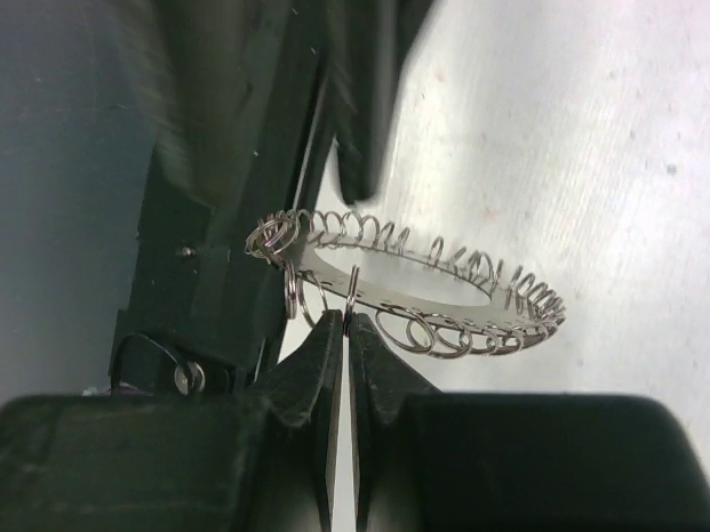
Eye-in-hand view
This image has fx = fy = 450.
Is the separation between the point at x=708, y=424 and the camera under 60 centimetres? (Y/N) Y
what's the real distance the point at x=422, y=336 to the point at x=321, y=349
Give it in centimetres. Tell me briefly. Going straight from the point at x=422, y=336 to the point at x=321, y=349 covers 23 centimetres.
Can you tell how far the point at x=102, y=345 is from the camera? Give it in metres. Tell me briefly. The range from the camera to the point at x=102, y=345 is 0.41 metres.
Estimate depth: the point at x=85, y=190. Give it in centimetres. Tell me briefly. Looking through the camera, the point at x=85, y=190 is about 41 centimetres away.
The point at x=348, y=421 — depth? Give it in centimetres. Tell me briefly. The point at x=348, y=421 sits 34 centimetres from the camera.
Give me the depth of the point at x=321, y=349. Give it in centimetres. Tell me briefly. The distance between the lens and the point at x=321, y=349 is 11 centimetres.
